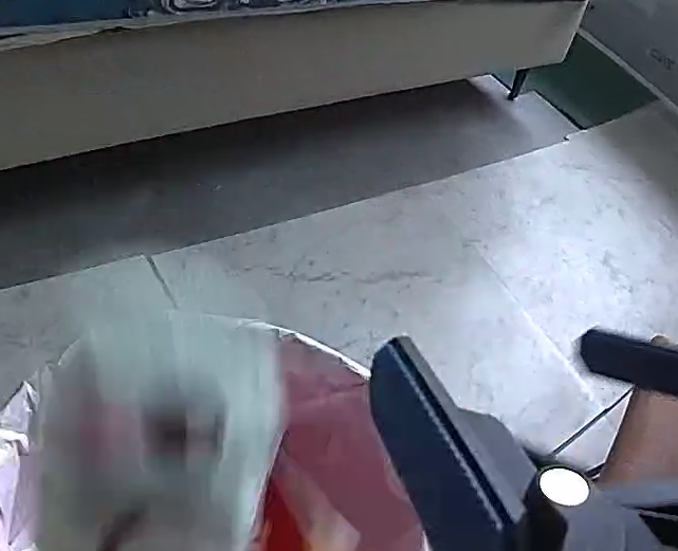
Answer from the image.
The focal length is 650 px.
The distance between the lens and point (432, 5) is 32.1 in.
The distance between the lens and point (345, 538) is 16.5 in.
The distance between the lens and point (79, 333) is 25.8 in.
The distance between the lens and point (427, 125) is 44.1 in.
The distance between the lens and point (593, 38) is 65.7 in.
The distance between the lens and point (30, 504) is 12.5 in.
